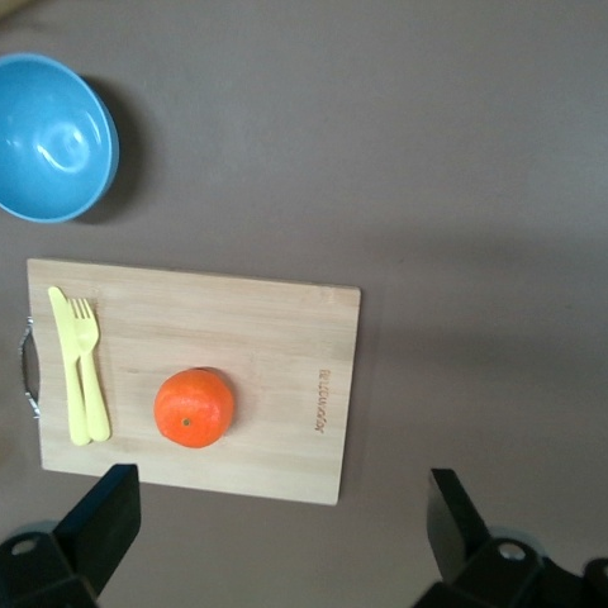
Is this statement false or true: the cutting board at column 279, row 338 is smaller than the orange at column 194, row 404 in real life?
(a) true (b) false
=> b
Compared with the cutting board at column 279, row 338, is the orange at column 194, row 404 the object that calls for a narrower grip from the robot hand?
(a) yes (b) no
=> a
